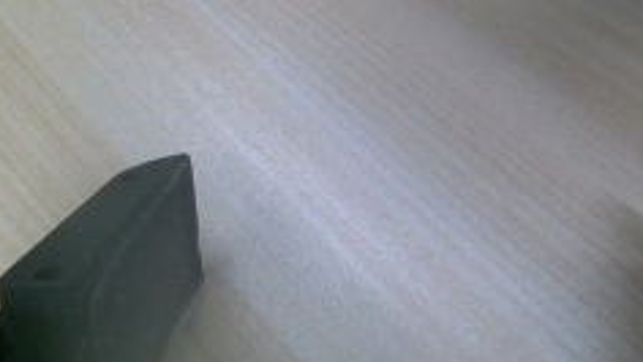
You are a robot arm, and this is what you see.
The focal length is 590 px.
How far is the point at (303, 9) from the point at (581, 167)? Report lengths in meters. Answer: 0.068 m.
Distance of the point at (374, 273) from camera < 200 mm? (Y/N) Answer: Y.
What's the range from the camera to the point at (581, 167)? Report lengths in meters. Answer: 0.108 m.
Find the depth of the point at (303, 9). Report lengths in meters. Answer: 0.131 m.
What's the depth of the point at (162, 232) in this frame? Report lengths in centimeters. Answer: 8.0 cm.
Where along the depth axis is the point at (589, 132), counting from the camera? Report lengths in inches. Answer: 4.4 in.
